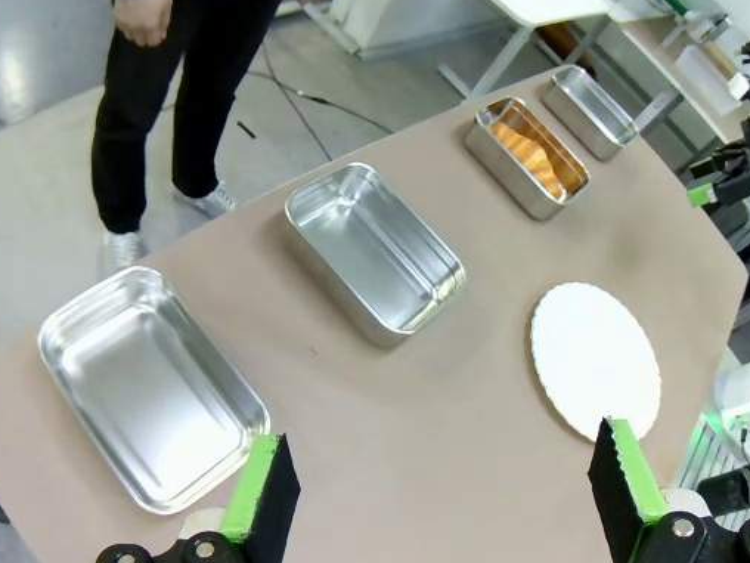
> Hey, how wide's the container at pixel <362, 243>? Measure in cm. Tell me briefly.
I'd estimate 19.0 cm.
